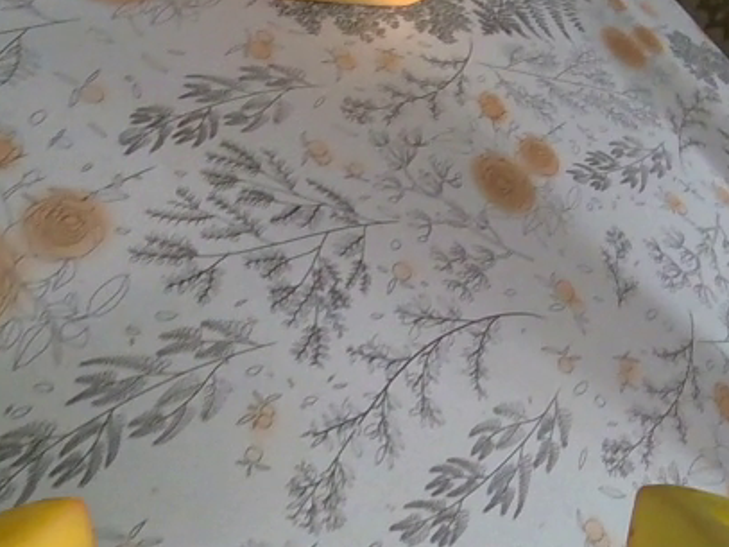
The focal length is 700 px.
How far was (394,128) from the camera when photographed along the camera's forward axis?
353mm

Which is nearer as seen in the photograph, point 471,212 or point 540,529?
point 540,529

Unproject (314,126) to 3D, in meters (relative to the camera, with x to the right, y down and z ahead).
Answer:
(-0.024, -0.069, 0.328)

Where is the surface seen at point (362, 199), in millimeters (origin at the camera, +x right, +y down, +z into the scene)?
(-1, -33, 319)

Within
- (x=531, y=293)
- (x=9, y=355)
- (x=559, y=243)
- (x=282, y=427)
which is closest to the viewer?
(x=9, y=355)

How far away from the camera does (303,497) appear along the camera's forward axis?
23.8cm

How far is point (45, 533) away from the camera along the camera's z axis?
0.081m

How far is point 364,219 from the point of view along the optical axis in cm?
31.3

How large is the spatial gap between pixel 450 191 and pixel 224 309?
14.1 centimetres

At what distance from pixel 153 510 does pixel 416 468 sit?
98 mm

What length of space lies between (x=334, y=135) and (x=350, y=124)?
0.51 inches

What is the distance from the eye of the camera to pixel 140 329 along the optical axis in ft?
0.789

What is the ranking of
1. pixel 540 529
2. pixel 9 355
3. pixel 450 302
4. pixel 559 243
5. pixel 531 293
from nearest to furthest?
pixel 9 355, pixel 540 529, pixel 450 302, pixel 531 293, pixel 559 243

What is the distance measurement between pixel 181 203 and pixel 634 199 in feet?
0.904

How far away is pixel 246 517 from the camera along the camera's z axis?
0.741ft

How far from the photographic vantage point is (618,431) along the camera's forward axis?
12.58 inches

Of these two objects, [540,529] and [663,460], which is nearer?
[540,529]

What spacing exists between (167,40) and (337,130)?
0.287ft

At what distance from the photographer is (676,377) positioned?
0.356m

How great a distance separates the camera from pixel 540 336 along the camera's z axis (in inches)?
12.87

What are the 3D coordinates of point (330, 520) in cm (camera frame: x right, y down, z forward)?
(-1.2, 8.4, 23.8)

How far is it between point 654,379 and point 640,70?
259 millimetres

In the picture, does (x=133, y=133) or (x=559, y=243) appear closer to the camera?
(x=133, y=133)
